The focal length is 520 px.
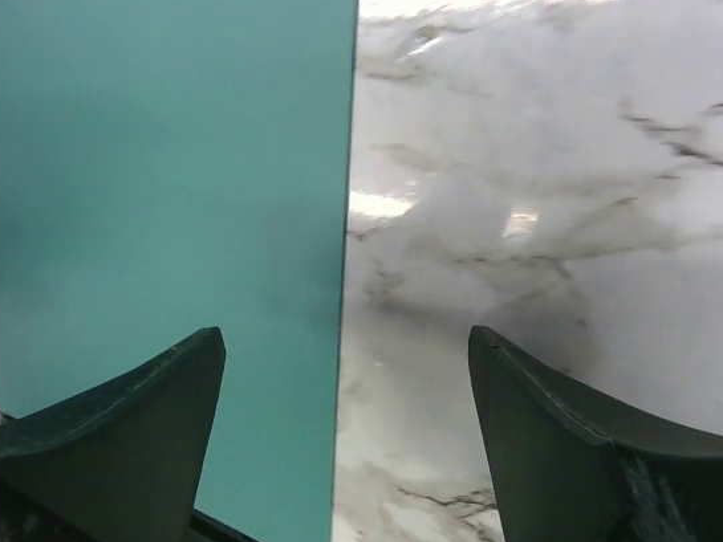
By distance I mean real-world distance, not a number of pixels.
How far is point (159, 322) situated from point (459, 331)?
5.61 inches

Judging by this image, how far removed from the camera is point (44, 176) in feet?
0.780

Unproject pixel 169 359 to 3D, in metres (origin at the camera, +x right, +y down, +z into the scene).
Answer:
(-0.043, 0.020, 0.117)

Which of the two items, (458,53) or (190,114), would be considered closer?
(458,53)

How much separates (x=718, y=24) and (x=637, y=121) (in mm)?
22

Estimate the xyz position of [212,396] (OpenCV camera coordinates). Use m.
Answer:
(-0.040, 0.034, 0.139)

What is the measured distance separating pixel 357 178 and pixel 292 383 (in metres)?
0.089

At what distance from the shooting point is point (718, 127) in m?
0.106

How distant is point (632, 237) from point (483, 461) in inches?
3.41

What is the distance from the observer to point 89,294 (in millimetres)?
254

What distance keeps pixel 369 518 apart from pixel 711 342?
143 mm

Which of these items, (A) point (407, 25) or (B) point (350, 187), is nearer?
(A) point (407, 25)

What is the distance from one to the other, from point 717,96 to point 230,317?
16.9cm

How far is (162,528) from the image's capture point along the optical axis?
0.105m

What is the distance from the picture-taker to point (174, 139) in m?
0.187

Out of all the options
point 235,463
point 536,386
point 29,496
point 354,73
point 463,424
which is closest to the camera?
point 29,496

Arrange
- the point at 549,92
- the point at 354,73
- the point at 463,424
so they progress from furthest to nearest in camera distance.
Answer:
1. the point at 463,424
2. the point at 354,73
3. the point at 549,92

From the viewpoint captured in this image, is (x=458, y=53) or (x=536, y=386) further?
(x=458, y=53)

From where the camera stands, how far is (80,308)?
0.262 m

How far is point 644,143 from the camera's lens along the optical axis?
0.114m

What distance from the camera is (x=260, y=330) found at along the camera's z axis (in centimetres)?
20.0

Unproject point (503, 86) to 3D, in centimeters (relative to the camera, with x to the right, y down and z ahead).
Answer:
(3.4, -4.4, 12.4)

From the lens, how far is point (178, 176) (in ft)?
0.632
